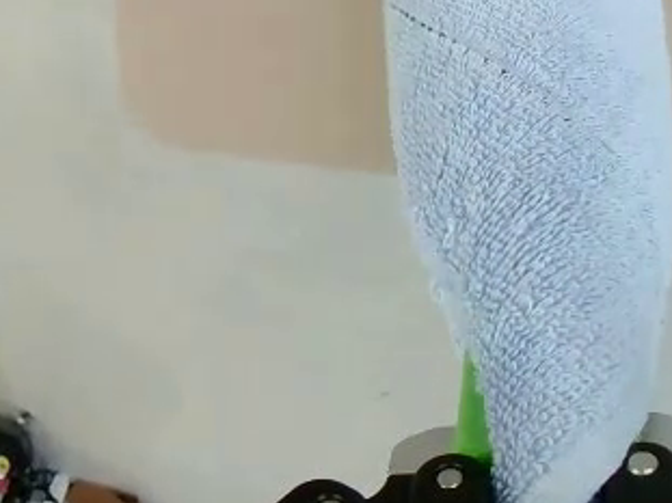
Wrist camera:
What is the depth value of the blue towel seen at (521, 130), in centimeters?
12.0 cm.
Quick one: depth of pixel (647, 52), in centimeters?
Maybe 12.7 cm.
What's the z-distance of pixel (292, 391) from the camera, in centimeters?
It's about 202.5 cm away.
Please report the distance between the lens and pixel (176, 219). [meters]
1.727 m or so.
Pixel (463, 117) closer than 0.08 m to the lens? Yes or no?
no
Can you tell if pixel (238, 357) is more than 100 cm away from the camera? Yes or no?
yes
